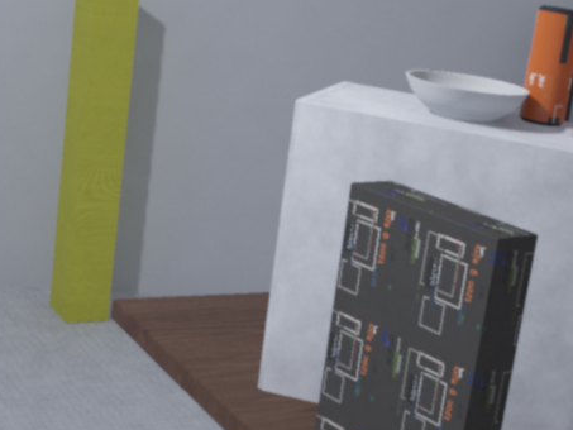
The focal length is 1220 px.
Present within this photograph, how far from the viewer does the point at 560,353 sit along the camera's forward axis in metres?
1.303

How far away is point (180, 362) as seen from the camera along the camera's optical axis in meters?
1.470

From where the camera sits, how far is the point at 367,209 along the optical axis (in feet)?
3.778

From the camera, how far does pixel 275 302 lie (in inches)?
54.69

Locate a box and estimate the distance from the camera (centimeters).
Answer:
[421,353], 110.7 centimeters

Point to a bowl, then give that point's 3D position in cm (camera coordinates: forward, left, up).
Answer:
(462, 99), at (132.3, -19.1, 12.6)

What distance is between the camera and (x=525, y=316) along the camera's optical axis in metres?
1.307

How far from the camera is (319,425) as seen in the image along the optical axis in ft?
4.017
